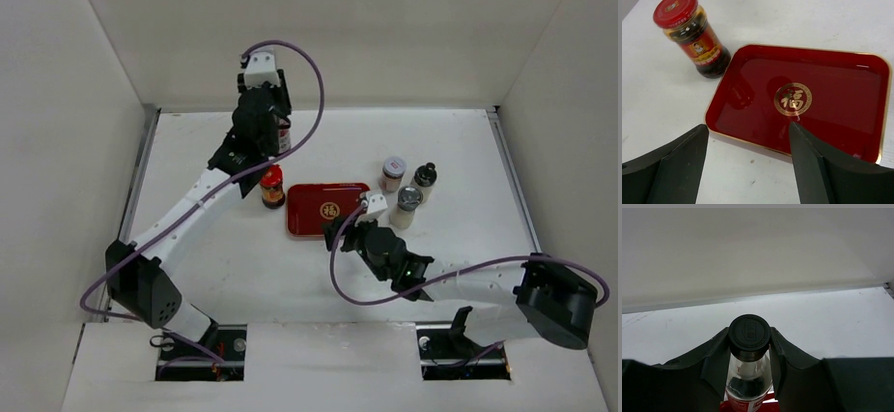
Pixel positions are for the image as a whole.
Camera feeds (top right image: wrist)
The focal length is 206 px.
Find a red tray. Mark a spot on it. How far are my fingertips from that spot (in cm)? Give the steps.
Where the fingertips would meet: at (748, 127), depth ≈ 14.9 cm
Red tray: at (837, 107), depth ≈ 27.8 cm
Ahead = object depth - fingertip depth = 27.8 - 14.9 = 12.9 cm
Right of the fingertips ≈ 11.8 cm
Down from the fingertips ≈ -1.1 cm
Distance = √(ahead² + right² + down²) = √(12.9² + 11.8² + (-1.1)²) = 17.5 cm
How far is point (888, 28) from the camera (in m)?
0.315
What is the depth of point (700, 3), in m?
0.501
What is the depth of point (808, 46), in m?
0.344
